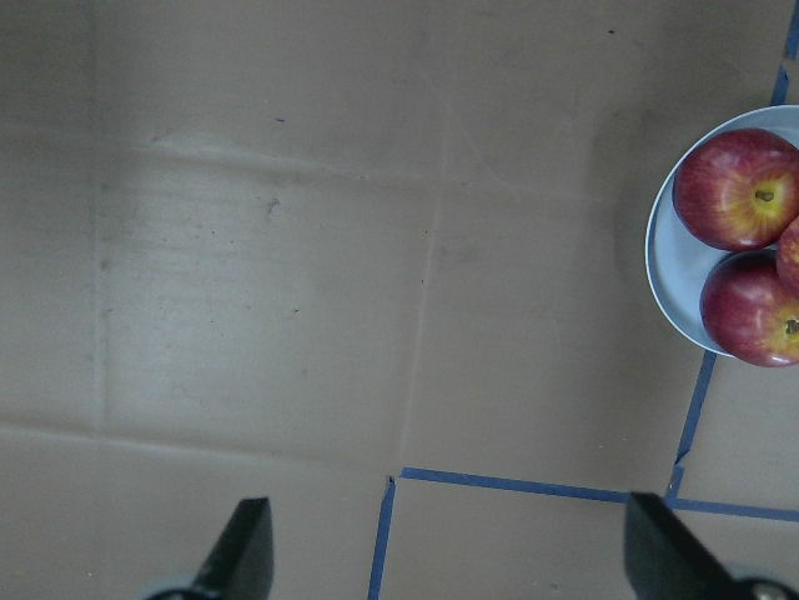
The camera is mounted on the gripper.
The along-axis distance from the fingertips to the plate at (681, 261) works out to twenty-eight centimetres.
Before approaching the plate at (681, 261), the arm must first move twenty centimetres to the right and six centimetres up.
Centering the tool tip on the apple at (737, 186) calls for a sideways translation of nineteen centimetres to the right.
